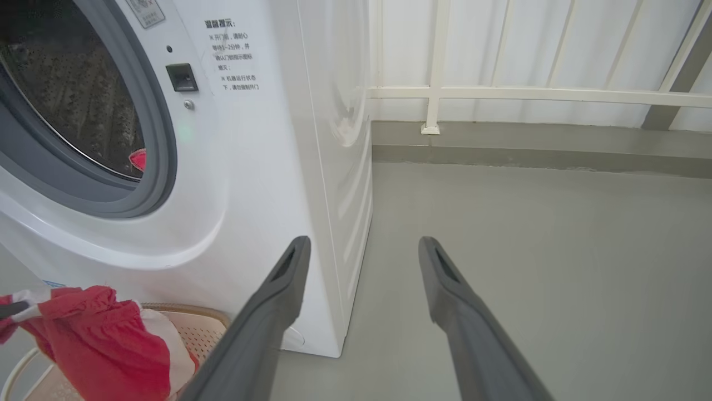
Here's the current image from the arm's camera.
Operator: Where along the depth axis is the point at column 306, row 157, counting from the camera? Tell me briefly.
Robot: Approximately 10.0 inches.
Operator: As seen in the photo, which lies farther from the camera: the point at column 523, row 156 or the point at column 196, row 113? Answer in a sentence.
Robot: It's the point at column 523, row 156.
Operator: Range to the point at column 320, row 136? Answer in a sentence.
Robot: I'd say 11.2 inches.
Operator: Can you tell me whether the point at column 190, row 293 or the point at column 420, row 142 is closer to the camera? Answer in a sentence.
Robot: The point at column 190, row 293 is closer.
